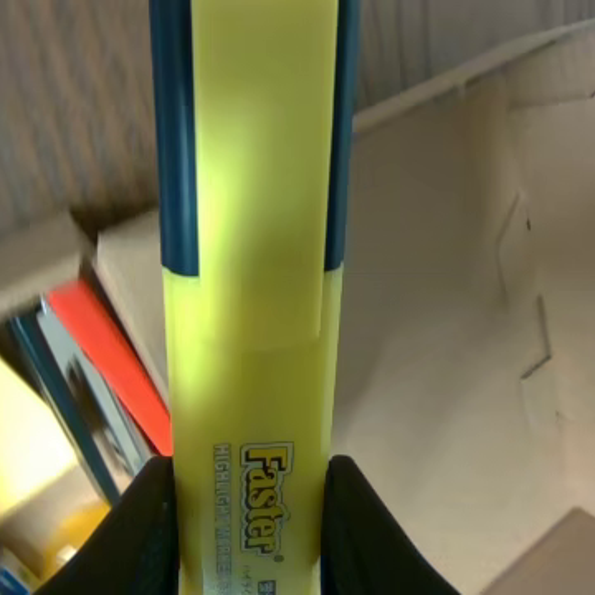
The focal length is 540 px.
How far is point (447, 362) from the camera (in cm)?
17.5
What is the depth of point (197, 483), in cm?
7.6
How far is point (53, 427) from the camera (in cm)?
21.4
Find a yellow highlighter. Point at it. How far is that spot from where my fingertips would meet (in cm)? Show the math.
Where the fingertips would meet: at (240, 488), depth ≈ 9.5 cm
Yellow highlighter: at (253, 57), depth ≈ 5.6 cm
Forward = object depth - fingertip depth = 5.6 - 9.5 = -3.9 cm
Right of the fingertips ≈ 0.2 cm
Down from the fingertips ≈ -5.9 cm
Total distance = √(forward² + right² + down²) = √((-3.9)² + 0.2² + (-5.9)²) = 7.1 cm
